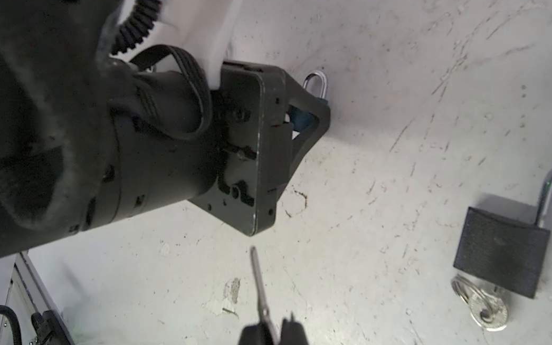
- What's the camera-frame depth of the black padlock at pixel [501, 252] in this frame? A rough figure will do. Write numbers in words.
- sixteen centimetres
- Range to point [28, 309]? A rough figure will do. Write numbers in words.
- sixty centimetres
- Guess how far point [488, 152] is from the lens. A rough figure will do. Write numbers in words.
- eighteen centimetres
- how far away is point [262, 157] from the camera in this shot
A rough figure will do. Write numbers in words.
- fifteen centimetres
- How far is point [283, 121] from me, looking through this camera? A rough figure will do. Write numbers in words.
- fifteen centimetres
